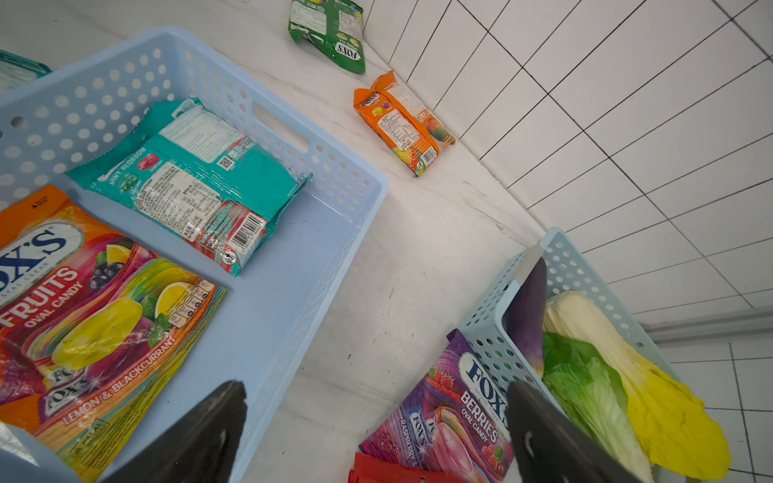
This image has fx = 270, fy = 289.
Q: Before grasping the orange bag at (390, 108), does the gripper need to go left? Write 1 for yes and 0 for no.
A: 0
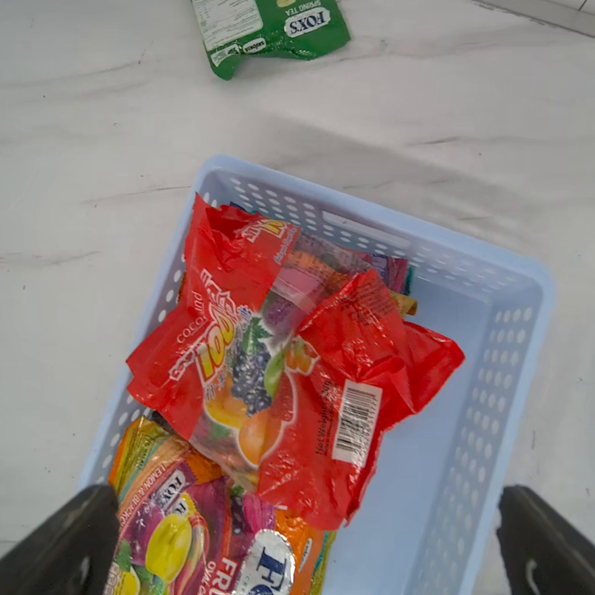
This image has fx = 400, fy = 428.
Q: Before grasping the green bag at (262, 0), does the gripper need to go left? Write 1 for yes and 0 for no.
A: 1
